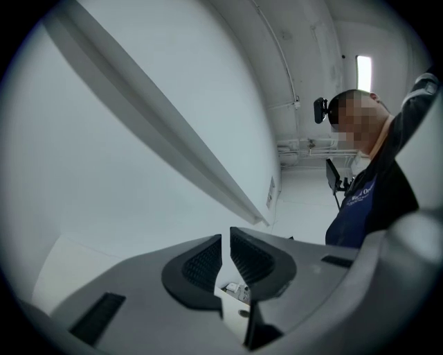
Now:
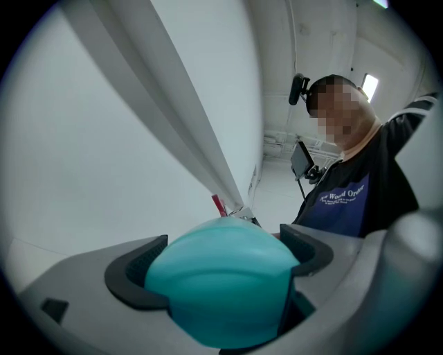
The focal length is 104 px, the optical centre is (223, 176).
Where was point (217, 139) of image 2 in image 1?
[220, 161]
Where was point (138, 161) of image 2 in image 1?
[161, 185]
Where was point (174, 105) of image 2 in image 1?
[183, 140]
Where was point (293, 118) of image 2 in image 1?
[302, 123]
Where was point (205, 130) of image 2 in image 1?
[209, 156]
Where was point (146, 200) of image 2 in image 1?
[168, 215]
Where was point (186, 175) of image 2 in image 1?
[200, 193]
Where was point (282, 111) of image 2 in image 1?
[289, 119]
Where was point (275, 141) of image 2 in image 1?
[289, 150]
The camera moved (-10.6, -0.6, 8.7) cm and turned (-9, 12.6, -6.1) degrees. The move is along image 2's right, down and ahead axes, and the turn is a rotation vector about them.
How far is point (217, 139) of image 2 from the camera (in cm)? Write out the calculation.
Same point in image 1: (220, 161)
Lens distortion: small
Corrected for the turn = (220, 161) rotated by (9, -12.6, 6.1) degrees = (199, 142)
Disparity in x = 199 - 217 = -18 px
Pixels from centre = 199 - 223 = -24 px
Depth = (focal length * move right - pixels from centre * move ahead) / disparity = (104 * (-10.6) - (-24) * 8.7) / (-18) = (-1102.4 - (-208.8)) / (-18) = -893.6 / (-18) = 49.6 cm
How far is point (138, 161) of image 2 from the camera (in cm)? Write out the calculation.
Same point in image 1: (161, 185)
Lens distortion: too large to triangulate
Depth by eye ~ 33.1 cm
